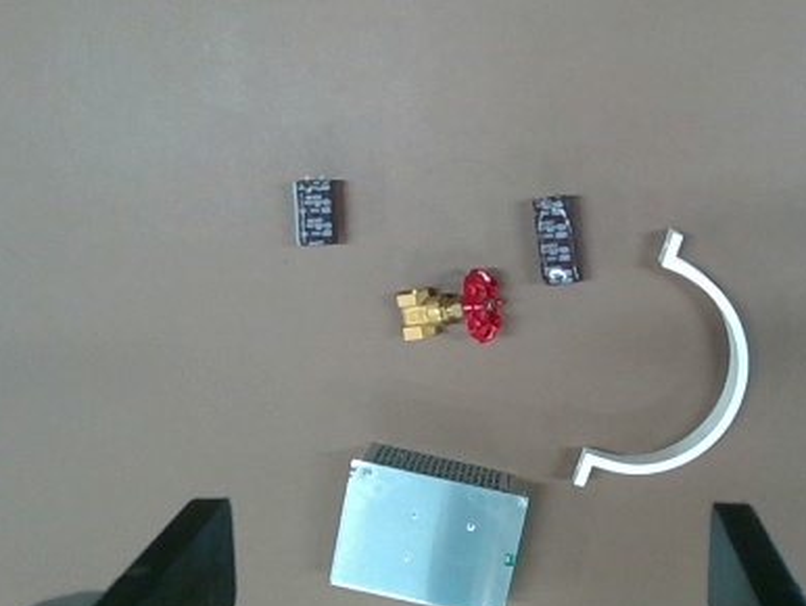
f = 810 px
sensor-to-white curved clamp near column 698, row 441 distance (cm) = 58
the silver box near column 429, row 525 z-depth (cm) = 58
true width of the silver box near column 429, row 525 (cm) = 13
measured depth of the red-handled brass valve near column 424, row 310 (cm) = 58
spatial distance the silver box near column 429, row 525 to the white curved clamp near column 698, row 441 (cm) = 20
